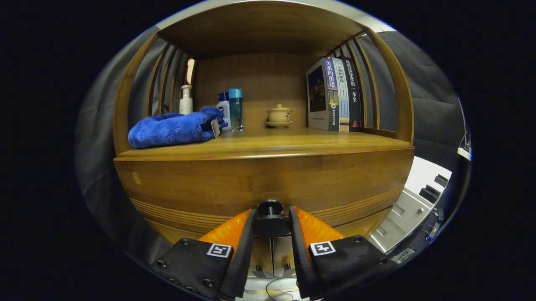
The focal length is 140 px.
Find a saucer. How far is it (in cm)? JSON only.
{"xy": [278, 124], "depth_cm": 40.4}
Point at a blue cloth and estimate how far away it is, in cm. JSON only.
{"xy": [170, 128], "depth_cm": 16.5}
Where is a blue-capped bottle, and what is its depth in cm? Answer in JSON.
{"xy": [235, 92], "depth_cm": 34.7}
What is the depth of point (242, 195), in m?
0.151
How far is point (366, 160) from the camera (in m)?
0.149
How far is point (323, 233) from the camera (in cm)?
8.7
